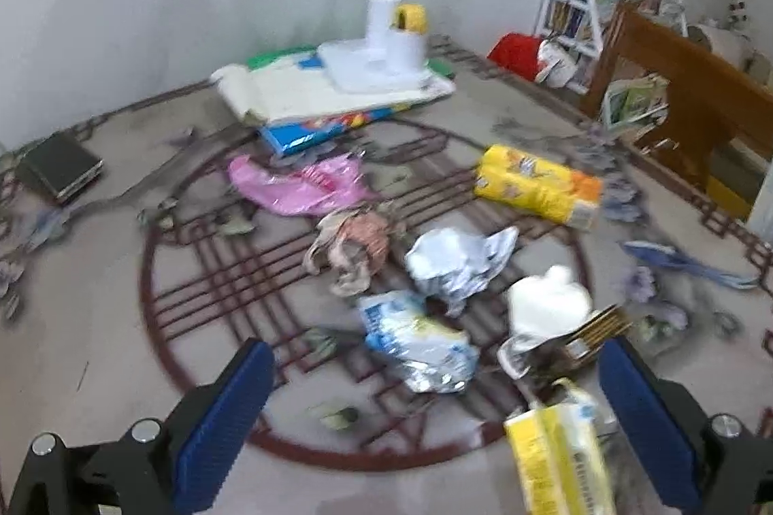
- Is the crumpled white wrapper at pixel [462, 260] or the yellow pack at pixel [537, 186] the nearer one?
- the crumpled white wrapper
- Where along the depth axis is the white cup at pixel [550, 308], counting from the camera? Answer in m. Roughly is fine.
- 0.25 meters
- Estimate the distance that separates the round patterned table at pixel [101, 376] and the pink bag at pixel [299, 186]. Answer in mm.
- 250 millimeters
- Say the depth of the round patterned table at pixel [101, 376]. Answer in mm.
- 226 millimeters
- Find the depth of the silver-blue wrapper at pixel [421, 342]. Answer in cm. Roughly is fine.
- 27 centimeters
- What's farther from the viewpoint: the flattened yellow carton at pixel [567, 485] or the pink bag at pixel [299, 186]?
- the pink bag
